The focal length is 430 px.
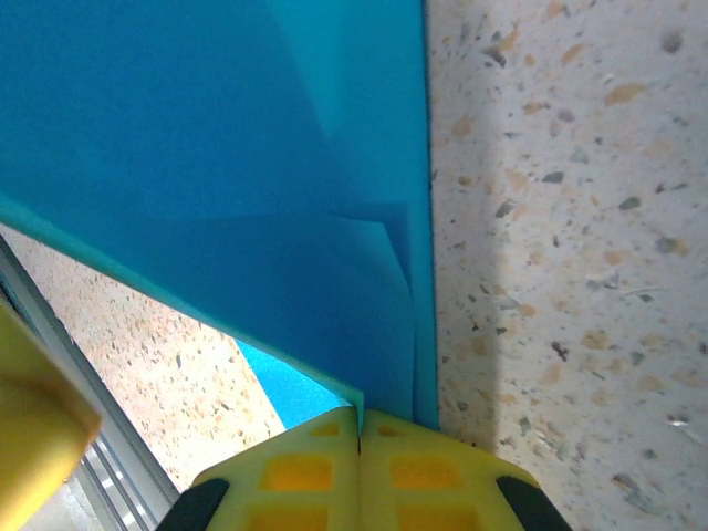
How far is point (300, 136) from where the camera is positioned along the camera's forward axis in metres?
0.078

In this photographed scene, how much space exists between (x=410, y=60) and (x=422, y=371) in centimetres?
5.3

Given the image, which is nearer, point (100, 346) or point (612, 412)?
point (612, 412)

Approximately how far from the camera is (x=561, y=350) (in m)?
0.063

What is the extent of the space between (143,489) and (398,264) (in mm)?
207

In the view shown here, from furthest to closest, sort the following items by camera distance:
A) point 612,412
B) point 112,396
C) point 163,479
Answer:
point 112,396
point 163,479
point 612,412

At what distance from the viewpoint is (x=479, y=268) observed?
7.0 cm

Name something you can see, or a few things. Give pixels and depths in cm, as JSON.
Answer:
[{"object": "paper", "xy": [277, 166], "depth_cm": 8.0}]

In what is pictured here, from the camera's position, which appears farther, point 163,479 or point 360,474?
point 163,479

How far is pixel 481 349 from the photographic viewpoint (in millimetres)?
72

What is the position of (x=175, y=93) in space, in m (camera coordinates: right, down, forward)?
(-0.033, -0.032, 0.078)

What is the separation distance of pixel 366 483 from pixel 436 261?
37 millimetres

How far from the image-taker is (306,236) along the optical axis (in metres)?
0.083

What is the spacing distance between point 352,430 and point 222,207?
0.048 m

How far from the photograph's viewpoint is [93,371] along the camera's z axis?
9.00 inches

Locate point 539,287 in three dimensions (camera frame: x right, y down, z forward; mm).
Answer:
(27, 3, 64)

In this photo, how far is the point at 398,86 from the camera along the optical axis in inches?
2.73

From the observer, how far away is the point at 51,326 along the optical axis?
0.259 m
